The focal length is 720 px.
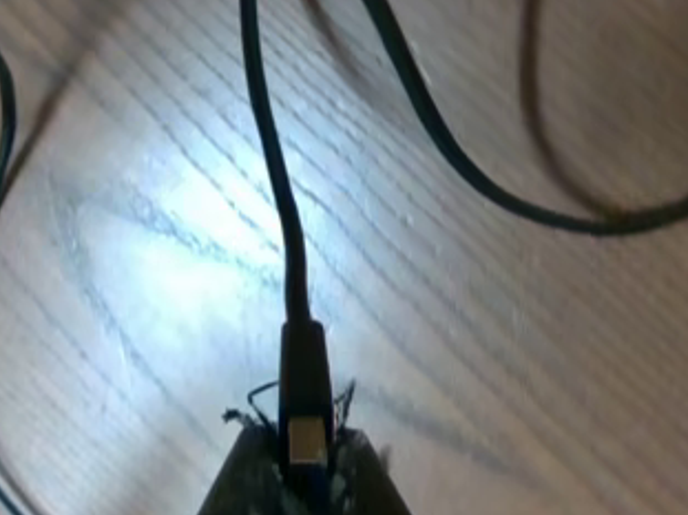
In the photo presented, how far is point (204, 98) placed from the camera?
220 millimetres

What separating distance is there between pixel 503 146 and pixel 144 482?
18.6 cm

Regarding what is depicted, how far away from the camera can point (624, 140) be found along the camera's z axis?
0.195 m

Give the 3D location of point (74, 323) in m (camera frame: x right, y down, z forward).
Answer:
(-0.100, 0.025, 0.262)

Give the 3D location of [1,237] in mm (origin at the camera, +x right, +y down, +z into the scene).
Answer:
(-127, -7, 258)

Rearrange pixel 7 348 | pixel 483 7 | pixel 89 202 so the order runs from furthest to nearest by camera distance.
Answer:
pixel 7 348 > pixel 89 202 > pixel 483 7

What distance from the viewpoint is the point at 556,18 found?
0.190 metres

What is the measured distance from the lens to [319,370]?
10.3cm

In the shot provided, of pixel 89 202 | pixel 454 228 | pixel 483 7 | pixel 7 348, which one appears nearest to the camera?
pixel 483 7

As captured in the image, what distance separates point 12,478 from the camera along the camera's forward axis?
0.298 m

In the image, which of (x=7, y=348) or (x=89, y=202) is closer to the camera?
(x=89, y=202)

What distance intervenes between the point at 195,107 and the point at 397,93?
0.064 meters

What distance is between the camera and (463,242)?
0.215 m

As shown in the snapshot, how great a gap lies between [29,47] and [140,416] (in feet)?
0.453

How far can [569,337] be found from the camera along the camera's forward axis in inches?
8.55

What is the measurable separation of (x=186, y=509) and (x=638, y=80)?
0.713 ft

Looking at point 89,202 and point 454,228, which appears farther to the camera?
point 89,202

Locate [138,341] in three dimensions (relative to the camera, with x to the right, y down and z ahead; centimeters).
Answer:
(-7.5, 3.0, 25.7)

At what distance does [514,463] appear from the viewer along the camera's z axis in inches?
9.26

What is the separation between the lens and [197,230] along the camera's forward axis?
236 mm

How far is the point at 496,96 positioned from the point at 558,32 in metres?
0.023

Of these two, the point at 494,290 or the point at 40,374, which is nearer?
the point at 494,290

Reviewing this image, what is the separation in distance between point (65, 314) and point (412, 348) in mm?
129
